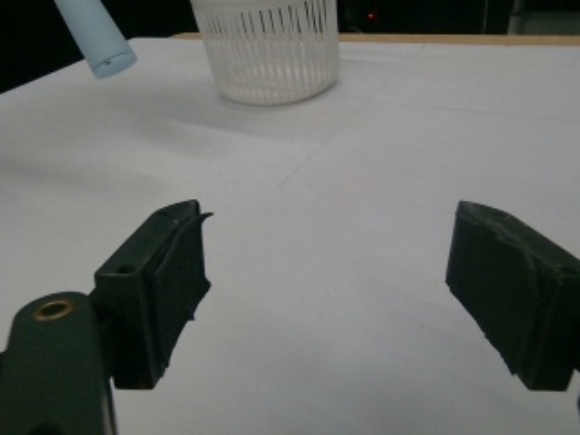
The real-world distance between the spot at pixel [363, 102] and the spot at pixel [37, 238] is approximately 26.2 cm.
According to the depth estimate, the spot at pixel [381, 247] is 19.8 cm from the camera.
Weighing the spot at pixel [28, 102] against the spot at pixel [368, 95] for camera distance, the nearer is the spot at pixel [368, 95].
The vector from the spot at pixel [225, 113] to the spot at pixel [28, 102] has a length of 29.9 cm.
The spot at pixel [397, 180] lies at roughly 23.8 cm from the camera.
